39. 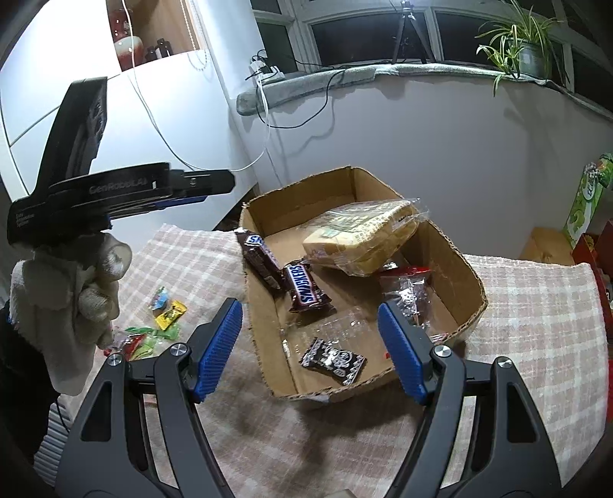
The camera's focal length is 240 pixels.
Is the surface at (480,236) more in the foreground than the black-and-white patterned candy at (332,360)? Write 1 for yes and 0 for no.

0

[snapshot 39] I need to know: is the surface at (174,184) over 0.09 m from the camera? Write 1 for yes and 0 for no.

1

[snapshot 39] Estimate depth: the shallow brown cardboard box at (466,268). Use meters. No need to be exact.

Around 0.16 m.

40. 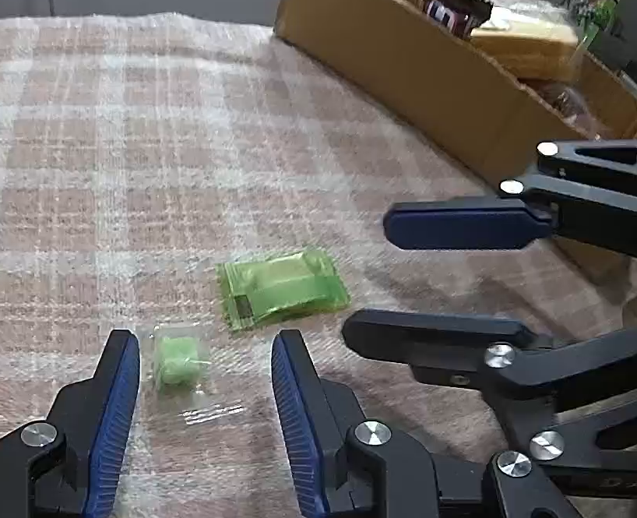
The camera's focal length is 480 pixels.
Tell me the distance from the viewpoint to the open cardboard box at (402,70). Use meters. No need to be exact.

0.24 m, roughly.

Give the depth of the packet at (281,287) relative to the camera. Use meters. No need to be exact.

Roughly 0.17 m.

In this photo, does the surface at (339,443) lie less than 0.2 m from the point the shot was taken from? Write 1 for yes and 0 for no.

1

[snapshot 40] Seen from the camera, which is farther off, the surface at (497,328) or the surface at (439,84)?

Looks like the surface at (439,84).

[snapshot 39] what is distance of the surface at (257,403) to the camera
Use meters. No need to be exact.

It's about 0.17 m away.

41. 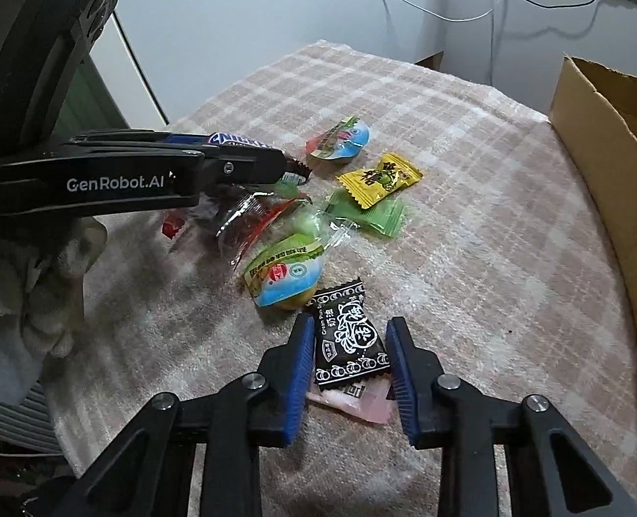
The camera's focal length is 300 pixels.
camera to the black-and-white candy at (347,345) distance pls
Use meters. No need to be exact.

About 0.12 m from the camera.

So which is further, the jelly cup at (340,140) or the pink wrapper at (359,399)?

The jelly cup is deeper.

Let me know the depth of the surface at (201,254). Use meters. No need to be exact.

Depth: 0.17 m.

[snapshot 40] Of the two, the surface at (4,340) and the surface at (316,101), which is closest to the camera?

The surface at (4,340), by the look of it.

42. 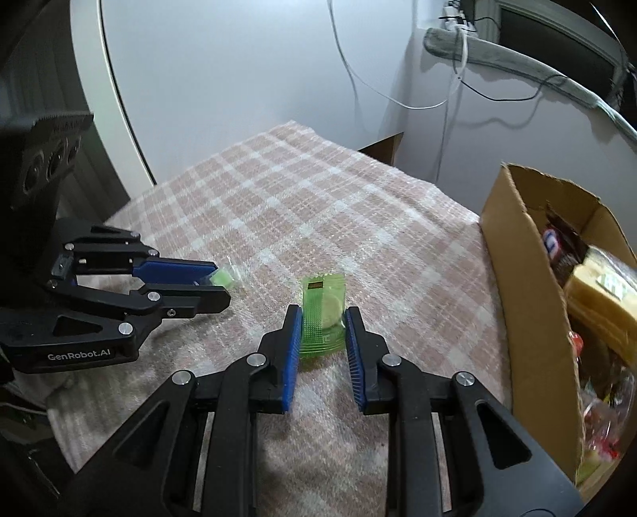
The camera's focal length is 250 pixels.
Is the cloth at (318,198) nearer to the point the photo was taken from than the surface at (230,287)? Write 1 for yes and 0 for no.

0

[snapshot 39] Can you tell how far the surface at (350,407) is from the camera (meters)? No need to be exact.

Somewhere near 0.16 m.

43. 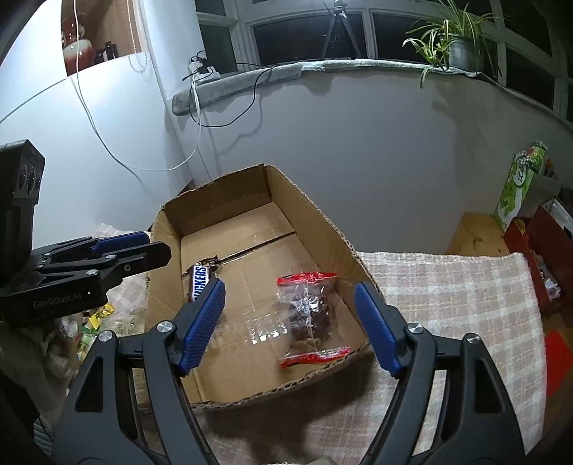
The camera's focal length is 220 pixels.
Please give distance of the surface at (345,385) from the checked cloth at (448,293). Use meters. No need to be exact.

roughly 0.14 m

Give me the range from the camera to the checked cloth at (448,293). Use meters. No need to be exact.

It's about 0.17 m away.

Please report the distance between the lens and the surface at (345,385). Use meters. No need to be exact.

The surface at (345,385) sits about 0.14 m away.

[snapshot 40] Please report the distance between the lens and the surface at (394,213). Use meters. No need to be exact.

About 0.17 m from the camera.

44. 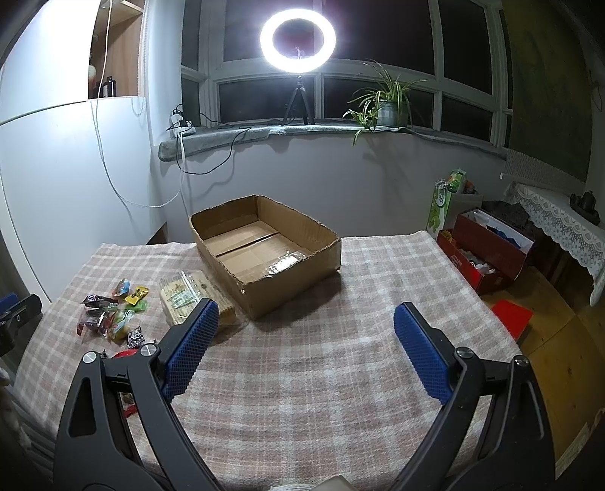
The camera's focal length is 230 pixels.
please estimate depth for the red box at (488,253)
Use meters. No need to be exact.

Somewhere near 0.61 m.

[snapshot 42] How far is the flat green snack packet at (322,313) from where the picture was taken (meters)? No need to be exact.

Looks like 0.12 m.

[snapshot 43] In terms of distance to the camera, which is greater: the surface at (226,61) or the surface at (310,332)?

The surface at (226,61) lies farther out.

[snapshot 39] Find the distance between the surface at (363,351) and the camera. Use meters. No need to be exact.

Somewhere near 0.18 m.

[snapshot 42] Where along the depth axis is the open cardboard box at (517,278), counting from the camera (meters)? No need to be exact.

Somewhere near 0.12 m.

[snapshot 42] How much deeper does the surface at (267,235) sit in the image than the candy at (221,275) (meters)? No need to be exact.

Roughly 0.04 m.

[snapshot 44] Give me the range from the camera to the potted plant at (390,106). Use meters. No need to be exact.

Roughly 0.67 m.

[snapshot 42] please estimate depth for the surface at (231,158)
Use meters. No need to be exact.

It's roughly 0.28 m from the lens.

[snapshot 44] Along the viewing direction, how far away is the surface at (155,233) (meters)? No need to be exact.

Roughly 0.82 m from the viewpoint.

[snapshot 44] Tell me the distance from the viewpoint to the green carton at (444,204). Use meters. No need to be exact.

Around 0.79 m.

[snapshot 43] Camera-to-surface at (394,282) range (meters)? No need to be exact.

Depth: 0.20 m.

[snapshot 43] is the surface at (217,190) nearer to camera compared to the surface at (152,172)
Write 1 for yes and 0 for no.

1

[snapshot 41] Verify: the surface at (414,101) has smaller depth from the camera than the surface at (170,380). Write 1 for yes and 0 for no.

0

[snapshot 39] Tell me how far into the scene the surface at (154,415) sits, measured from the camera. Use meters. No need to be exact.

It's about 0.16 m away.

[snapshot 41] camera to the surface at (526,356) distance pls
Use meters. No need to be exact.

Estimated at 0.10 m.

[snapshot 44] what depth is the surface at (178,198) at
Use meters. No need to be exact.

Approximately 0.81 m.

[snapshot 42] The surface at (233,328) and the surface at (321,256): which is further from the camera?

Probably the surface at (321,256).

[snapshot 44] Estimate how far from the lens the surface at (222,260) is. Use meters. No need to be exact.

Close to 0.40 m.

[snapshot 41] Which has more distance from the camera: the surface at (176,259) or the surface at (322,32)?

the surface at (322,32)

